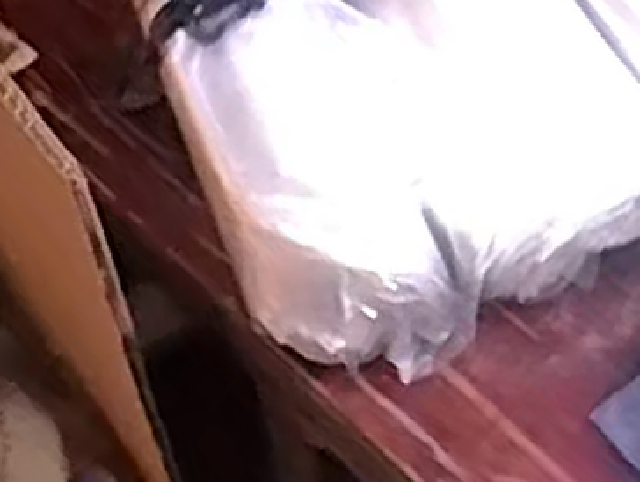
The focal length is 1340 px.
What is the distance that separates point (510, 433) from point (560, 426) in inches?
0.70

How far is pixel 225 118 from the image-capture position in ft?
1.575

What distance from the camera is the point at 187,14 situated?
50.7cm

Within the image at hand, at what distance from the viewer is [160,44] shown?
511 mm

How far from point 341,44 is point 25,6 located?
0.175 meters

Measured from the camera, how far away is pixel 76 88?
1.914 feet

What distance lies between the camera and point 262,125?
477 mm

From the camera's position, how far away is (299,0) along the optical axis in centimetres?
50.6

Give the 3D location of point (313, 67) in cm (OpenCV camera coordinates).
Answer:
(-0.2, -6.3, 48.8)

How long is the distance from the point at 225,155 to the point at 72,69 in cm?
14.6

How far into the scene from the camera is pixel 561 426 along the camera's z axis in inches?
18.51

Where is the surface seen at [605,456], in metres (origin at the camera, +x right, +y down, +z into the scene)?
(0.098, 0.074, 0.462)

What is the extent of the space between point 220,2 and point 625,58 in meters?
0.155

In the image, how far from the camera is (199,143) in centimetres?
48.1

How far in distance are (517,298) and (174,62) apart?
0.506 ft

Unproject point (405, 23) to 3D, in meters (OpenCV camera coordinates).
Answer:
(0.032, -0.081, 0.500)

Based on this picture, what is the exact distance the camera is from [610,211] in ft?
1.529
